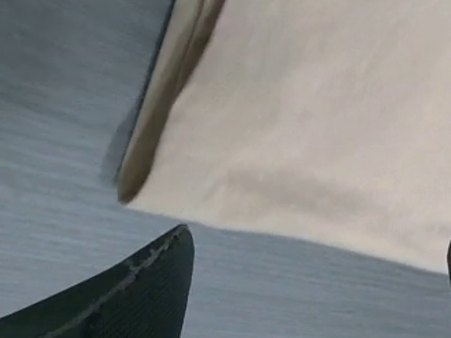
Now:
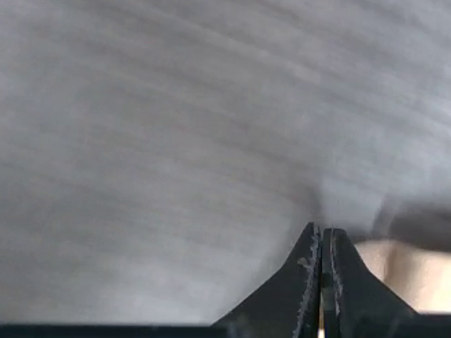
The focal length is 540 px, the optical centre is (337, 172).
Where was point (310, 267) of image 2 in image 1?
on the gripper
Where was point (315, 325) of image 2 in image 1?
on the gripper
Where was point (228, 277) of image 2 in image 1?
out of view
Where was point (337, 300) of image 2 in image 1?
on the gripper
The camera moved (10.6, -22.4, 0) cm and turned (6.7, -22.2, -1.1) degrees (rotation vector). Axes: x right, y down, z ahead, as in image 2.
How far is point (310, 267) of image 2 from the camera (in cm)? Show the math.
Match in image 1: it moves with the camera, so can't triangulate
Estimated depth ≈ 11.1 cm
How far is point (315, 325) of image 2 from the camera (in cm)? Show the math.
Match in image 1: it moves with the camera, so can't triangulate
Estimated depth ≈ 8.9 cm
